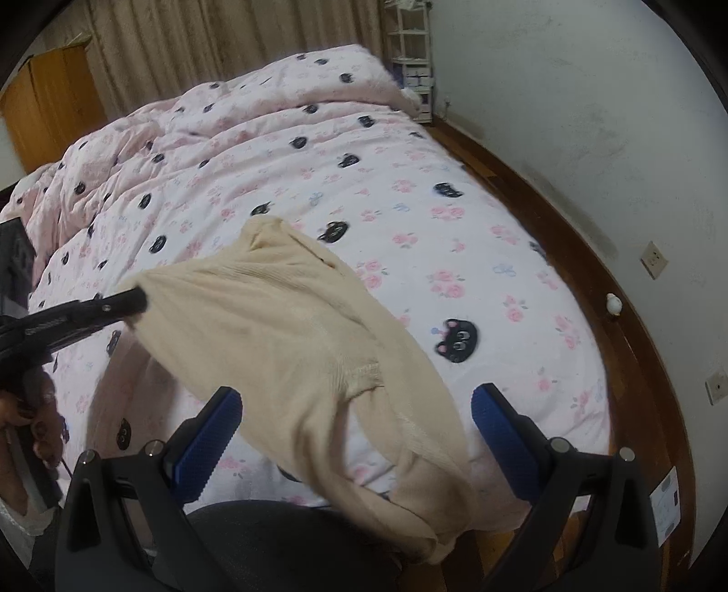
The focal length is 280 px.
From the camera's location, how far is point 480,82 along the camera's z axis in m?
1.005

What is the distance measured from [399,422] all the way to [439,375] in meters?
0.039

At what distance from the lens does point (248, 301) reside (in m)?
0.198

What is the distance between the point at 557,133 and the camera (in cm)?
71.5

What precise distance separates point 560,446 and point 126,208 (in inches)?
24.64

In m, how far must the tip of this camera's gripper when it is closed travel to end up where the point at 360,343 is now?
0.054

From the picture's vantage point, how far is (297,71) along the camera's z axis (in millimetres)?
435

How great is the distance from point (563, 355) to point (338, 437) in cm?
17.1

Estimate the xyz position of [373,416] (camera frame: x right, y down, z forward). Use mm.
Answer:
(10, 68, 162)

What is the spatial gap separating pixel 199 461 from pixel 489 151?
64.14 inches

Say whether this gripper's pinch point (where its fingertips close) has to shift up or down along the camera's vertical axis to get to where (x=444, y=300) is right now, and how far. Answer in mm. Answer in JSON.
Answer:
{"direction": "up", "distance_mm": 40}

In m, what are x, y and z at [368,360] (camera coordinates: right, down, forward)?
(0.008, 0.035, 0.176)

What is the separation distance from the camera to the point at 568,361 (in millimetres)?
161

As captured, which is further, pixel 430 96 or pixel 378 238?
pixel 430 96

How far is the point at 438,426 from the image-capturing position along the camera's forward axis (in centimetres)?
15.6

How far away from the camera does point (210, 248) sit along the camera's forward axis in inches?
11.75

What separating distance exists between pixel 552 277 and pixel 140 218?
0.597 meters

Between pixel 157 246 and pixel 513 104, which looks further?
pixel 513 104

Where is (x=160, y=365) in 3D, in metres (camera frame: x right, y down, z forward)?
(-0.181, 0.056, 0.207)

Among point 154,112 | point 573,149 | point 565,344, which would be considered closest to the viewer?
point 565,344

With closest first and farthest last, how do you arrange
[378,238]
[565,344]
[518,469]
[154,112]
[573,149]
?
[518,469] → [565,344] → [378,238] → [154,112] → [573,149]

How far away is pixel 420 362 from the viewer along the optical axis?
17.2 cm

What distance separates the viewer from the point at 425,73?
139.2 centimetres

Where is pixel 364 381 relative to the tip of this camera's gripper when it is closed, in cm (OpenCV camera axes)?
(0.4, 1.1, 4.1)

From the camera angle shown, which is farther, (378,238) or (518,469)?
(378,238)

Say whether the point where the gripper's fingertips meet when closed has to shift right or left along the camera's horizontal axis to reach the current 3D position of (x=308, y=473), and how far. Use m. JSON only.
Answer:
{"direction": "left", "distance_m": 0.031}

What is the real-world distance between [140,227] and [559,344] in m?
0.573
